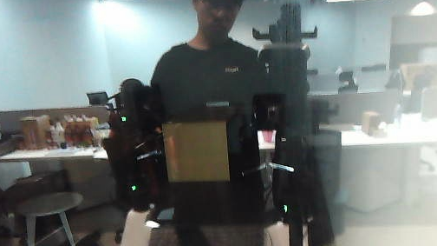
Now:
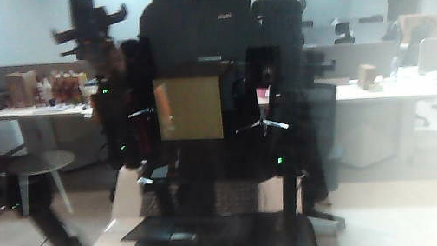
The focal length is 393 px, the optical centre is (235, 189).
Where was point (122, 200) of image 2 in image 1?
[129, 243]
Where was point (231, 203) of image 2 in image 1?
out of view
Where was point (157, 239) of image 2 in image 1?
out of view
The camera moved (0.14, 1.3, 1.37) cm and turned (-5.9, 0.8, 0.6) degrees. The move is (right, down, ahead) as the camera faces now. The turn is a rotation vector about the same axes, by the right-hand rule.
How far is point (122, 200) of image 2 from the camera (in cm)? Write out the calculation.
In image 1: (129, 243)
Lens distortion: small
With the camera's turn undone = (129, 243) rotated by (5.9, -0.8, -0.6) degrees = (124, 203)
Parallax in y = 203 - 200 = 3 px, too small to triangulate
Depth ≈ 151.9 cm
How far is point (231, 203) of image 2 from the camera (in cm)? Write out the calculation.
In image 1: out of view, so can't triangulate
Depth ≈ 148.0 cm
